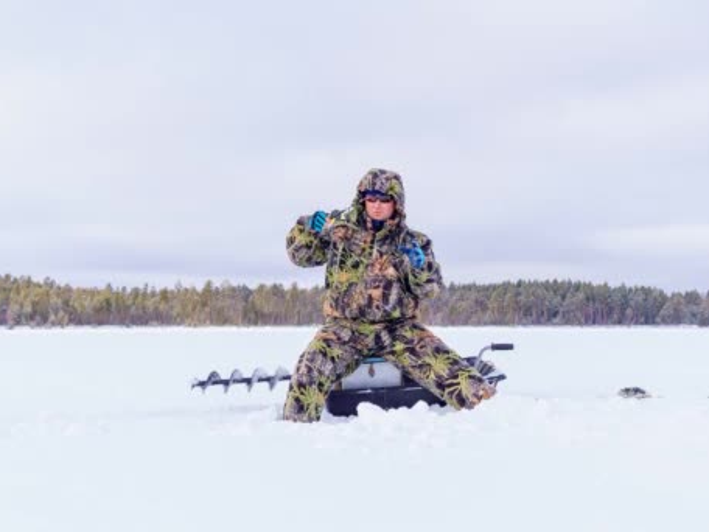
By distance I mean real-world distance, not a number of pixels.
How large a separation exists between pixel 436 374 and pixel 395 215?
116 centimetres

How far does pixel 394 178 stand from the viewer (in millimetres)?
6357

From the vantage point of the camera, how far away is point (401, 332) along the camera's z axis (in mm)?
6426

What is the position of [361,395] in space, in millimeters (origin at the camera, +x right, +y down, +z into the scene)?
(49, 898, 6205)

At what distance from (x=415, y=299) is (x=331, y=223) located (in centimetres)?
83

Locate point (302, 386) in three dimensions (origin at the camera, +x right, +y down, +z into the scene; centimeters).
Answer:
(-34, 79, 591)

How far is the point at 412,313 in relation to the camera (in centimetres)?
653

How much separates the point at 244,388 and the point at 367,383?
3.65 m

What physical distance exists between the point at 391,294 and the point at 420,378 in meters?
0.63

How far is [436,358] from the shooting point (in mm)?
6239

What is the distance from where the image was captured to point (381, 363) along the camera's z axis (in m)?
6.44

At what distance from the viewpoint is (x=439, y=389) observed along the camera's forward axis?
20.2 ft

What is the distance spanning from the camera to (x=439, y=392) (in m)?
6.14

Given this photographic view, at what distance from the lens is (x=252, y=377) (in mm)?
6767

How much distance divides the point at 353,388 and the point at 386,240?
1.08 meters

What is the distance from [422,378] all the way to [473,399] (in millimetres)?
411

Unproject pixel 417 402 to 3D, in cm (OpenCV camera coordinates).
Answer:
(44, 96, 631)

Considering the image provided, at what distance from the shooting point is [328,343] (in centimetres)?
624
